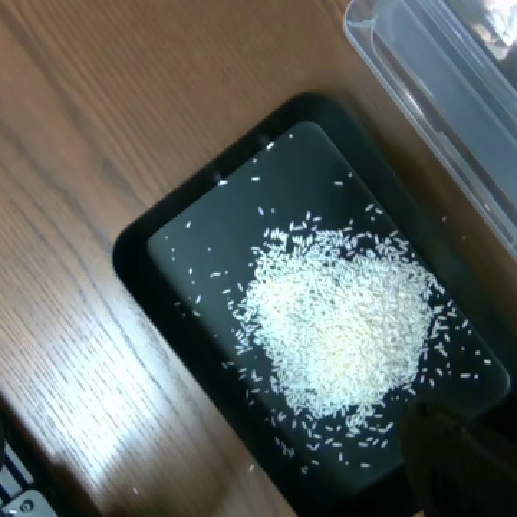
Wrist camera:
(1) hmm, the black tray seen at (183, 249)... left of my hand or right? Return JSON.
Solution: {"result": "left"}
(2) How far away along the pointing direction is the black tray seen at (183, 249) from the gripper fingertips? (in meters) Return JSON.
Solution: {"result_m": 0.253}
